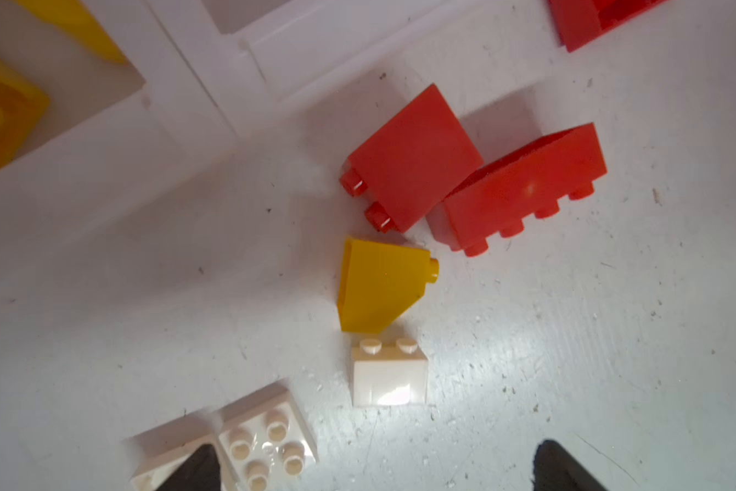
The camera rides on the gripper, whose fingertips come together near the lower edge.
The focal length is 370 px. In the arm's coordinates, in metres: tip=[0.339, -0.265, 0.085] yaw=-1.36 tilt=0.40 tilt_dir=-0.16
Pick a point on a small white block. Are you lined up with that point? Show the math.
Small white block: at (389, 370)
Spot straight below the gripper: (344, 367)
Error right in the image ~ 0.018 m
Error up in the image ~ 0.001 m
Image right, in the arm's axes = (cos(yaw), sin(yaw)) = (cos(-1.36), sin(-1.36)) = (0.209, -0.978)
Image up, in the arm's axes = (-sin(yaw), cos(yaw)) = (0.978, 0.209)
Move = error right * image right + error up * image up = 0.018 * (0.209, -0.978) + 0.001 * (0.978, 0.209) = (0.005, -0.017) m
New position = tip + move = (0.339, -0.265) + (0.005, -0.017) = (0.344, -0.282) m
Distance to move = sqrt(0.005**2 + (-0.017)**2) = 0.018 m
Lined up (within 0.02 m)? 0.018 < 0.02, so yes
